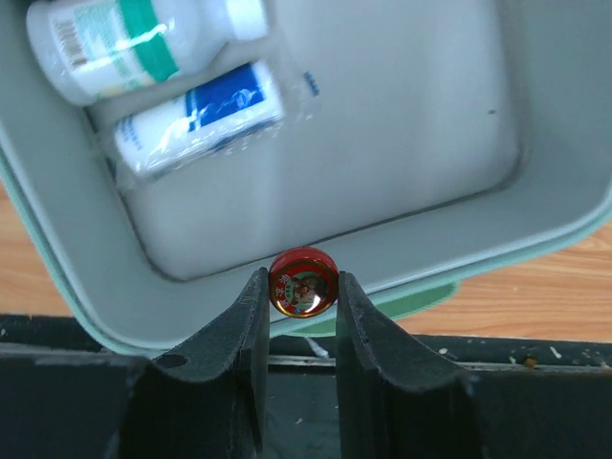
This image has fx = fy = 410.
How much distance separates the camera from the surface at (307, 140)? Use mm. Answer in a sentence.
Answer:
Looking through the camera, the surface at (307, 140) is about 234 mm away.
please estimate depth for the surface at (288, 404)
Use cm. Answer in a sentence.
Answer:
The camera is separated from the surface at (288, 404) by 29.3 cm.
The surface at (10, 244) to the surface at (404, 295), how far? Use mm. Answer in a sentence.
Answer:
The Euclidean distance from the surface at (10, 244) to the surface at (404, 295) measures 232 mm.
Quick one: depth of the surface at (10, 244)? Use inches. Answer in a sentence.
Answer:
The distance between the lens and the surface at (10, 244) is 9.7 in.
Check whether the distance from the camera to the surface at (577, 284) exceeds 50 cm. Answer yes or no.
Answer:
no
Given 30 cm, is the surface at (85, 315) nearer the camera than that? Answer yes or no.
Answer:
yes
